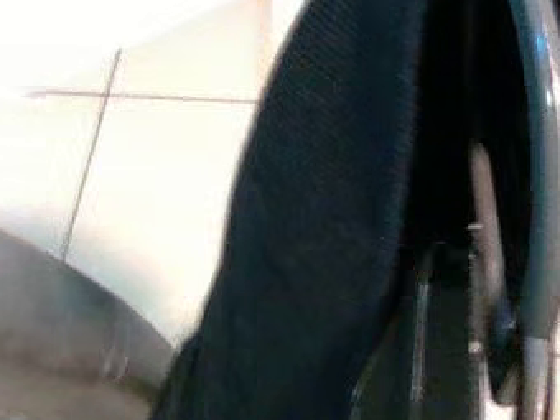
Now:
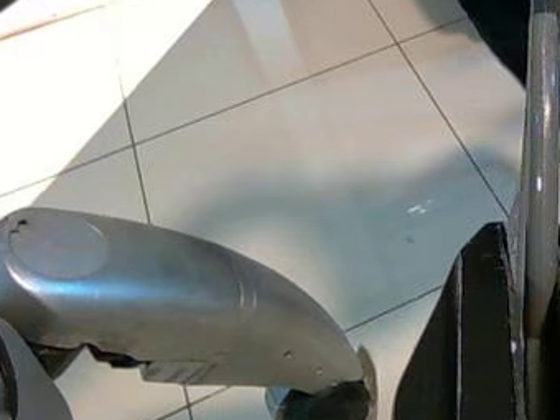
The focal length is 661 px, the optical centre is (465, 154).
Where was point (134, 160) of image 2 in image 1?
[99, 108]
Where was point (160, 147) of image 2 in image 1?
[130, 107]
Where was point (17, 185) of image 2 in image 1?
out of view
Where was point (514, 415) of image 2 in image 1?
on the gripper
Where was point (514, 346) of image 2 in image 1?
on the gripper
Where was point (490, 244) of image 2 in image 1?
on the gripper
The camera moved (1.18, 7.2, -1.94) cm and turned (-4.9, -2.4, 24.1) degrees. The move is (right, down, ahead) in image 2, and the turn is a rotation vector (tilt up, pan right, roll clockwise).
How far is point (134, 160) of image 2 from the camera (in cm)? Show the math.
Match in image 1: (99, 108)
Lens distortion: small
Corrected for the turn = (99, 108) rotated by (4.9, 2.4, -24.1) degrees = (135, 199)
Parallax in y = 199 - 160 = 39 px
Pixels from centre = 199 - 154 = 45 px
Depth = (focal length · move down - pixels from centre · move ahead) / parallax = (661 · 7.2 - 45 · (-1.94)) / 39 = (4759.2 - (-87.3)) / 39 = 4846.5 / 39 = 124.3 cm
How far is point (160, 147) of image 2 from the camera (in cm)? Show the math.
Match in image 1: (130, 107)
Lens distortion: small
Corrected for the turn = (130, 107) rotated by (4.9, 2.4, -24.1) degrees = (161, 186)
Parallax in y = 186 - 147 = 39 px
Pixels from centre = 186 - 154 = 32 px
Depth = (focal length · move down - pixels from centre · move ahead) / parallax = (661 · 7.2 - 32 · (-1.94)) / 39 = (4759.2 - (-62.08)) / 39 = 4821.28 / 39 = 123.6 cm
